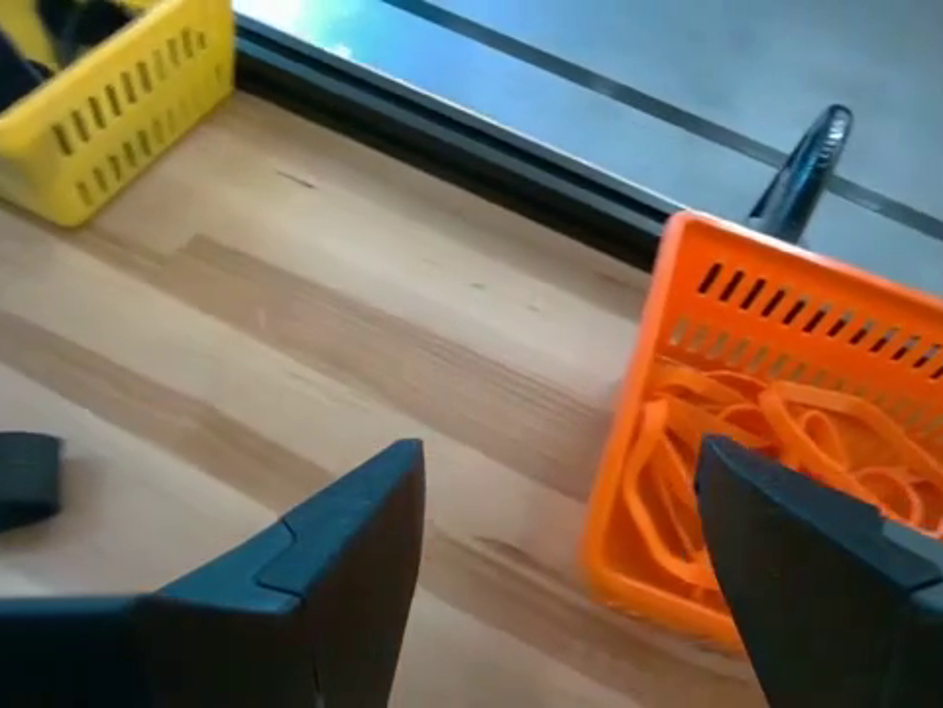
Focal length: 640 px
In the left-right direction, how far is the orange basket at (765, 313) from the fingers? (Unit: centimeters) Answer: Should be 7.1 cm to the right.
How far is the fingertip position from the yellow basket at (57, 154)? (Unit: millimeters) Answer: Something like 184 mm.
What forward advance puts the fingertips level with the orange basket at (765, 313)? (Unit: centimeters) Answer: Around 10.1 cm forward.
